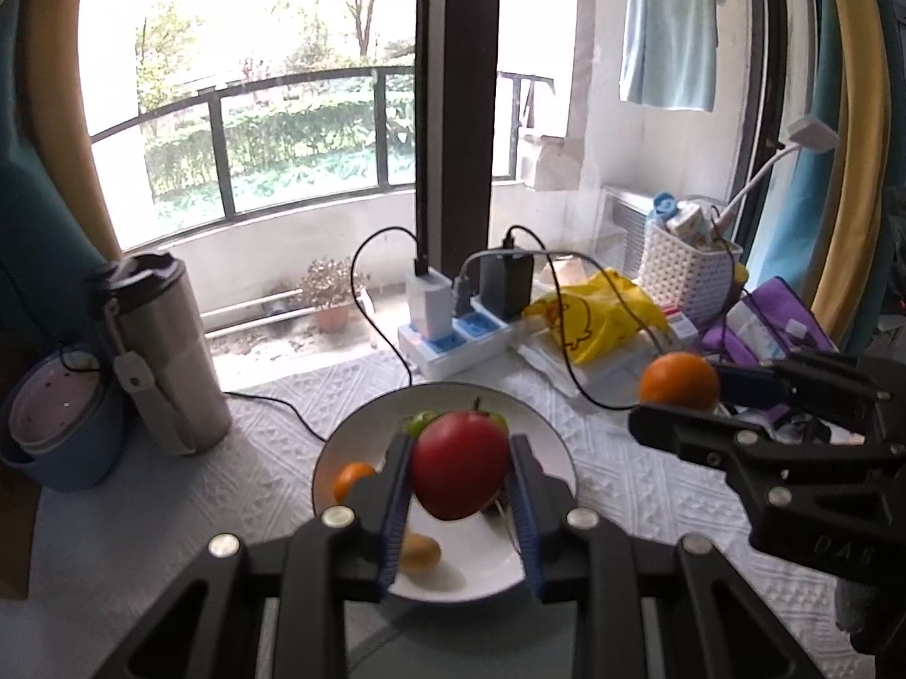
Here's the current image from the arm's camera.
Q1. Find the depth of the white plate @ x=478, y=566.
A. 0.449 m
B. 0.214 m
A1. B

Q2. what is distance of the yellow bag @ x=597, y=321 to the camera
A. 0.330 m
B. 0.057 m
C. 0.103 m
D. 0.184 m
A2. A

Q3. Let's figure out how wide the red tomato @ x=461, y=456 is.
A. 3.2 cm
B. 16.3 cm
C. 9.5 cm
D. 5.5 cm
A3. A

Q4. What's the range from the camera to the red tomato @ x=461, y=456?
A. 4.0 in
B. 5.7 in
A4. A

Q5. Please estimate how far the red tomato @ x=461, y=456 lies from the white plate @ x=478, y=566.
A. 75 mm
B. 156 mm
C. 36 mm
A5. B

